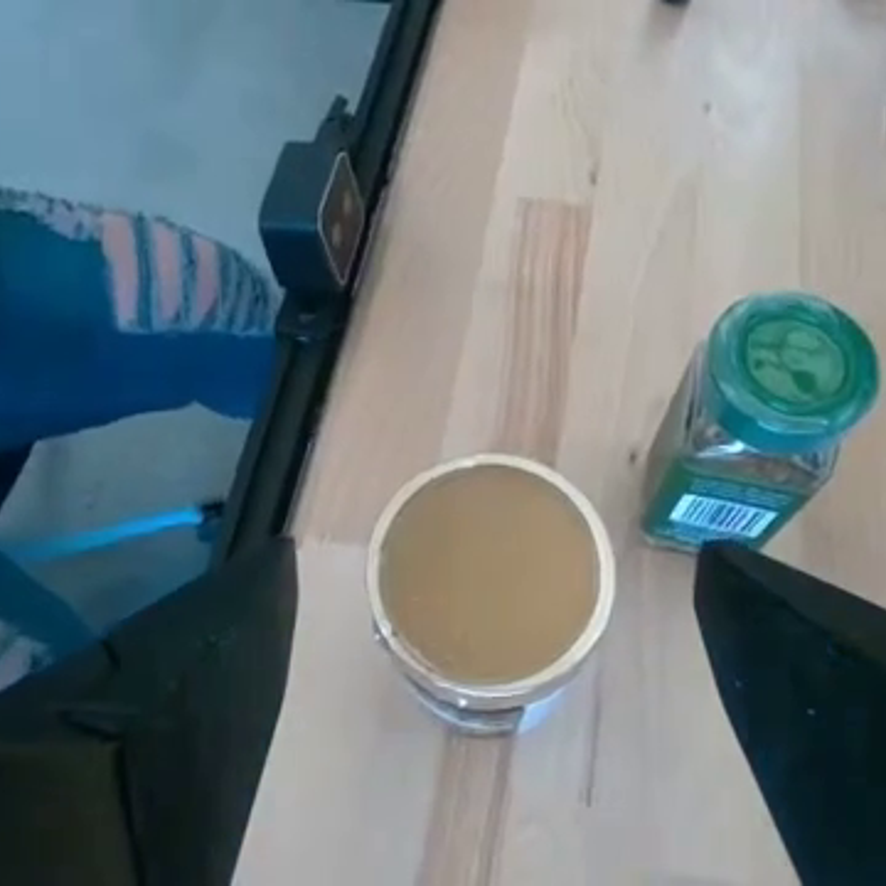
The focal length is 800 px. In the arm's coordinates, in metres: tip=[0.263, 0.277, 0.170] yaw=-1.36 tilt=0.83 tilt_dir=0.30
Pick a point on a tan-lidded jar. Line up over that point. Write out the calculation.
Tan-lidded jar: at (490, 552)
Spot straight below the gripper: (506, 676)
Gap right in the picture ≈ -0.003 m
Gap up in the picture ≈ 0.028 m
Picture right, in the arm's axes = (cos(yaw), sin(yaw)) = (cos(-1.36), sin(-1.36)) = (0.209, -0.978)
Picture up, in the arm's axes = (-sin(yaw), cos(yaw)) = (0.978, 0.209)
Move = gap right × picture right + gap up × picture up = -0.003 × (0.209, -0.978) + 0.028 × (0.978, 0.209) = (0.027, 0.009) m
Target = tip + move = (0.263, 0.277) + (0.027, 0.009) = (0.290, 0.286) m
Distance to move = √(0.027² + 0.009²) = 0.028 m
Lined up before the move (within 0.02 m)? 0.028 ≥ 0.02, so no
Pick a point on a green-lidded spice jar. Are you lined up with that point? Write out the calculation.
Green-lidded spice jar: at (774, 395)
Spot straight below the gripper: (506, 676)
Gap right in the picture ≈ 0.070 m
Gap up in the picture ≈ 0.070 m
Picture right, in the arm's axes = (cos(yaw), sin(yaw)) = (cos(-1.36), sin(-1.36)) = (0.209, -0.978)
Picture up, in the arm's axes = (-sin(yaw), cos(yaw)) = (0.978, 0.209)
Move = gap right × picture right + gap up × picture up = 0.070 × (0.209, -0.978) + 0.070 × (0.978, 0.209) = (0.083, -0.054) m
Target = tip + move = (0.263, 0.277) + (0.083, -0.054) = (0.346, 0.223) m
Distance to move = √(0.083² + (-0.054)²) = 0.099 m
Lined up (within 0.02 m)? 0.099 ≥ 0.02, so no
